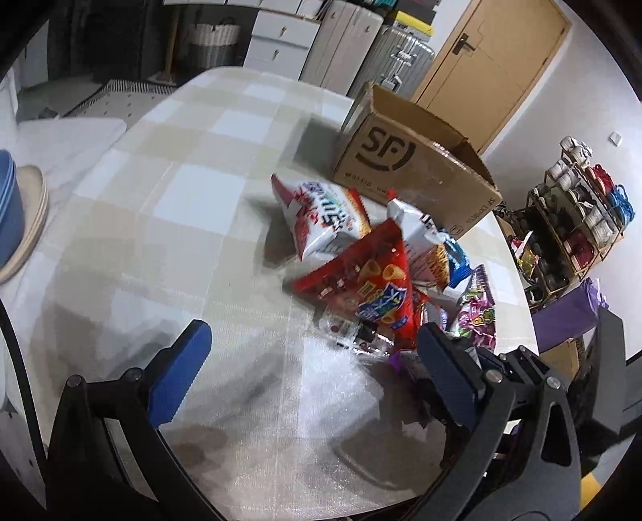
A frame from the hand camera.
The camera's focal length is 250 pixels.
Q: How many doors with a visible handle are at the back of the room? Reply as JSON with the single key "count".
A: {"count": 1}
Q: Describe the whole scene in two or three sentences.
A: A table covered with a pale cloth holds a pile of colourful snack packets next to an open cardboard box, with dark gripper parts reaching in from the bottom of the view. Behind the table are suitcases, white drawers and a wooden door. A rack full of shoes stands against the wall on the right.
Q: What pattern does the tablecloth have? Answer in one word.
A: Checkered
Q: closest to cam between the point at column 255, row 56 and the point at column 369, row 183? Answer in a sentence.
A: In the depth comparison of the point at column 255, row 56 and the point at column 369, row 183, the closer one is the point at column 369, row 183.
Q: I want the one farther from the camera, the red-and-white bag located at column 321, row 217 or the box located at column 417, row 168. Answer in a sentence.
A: Between the red-and-white bag located at column 321, row 217 and the box located at column 417, row 168, the more distant from the lens is the box.
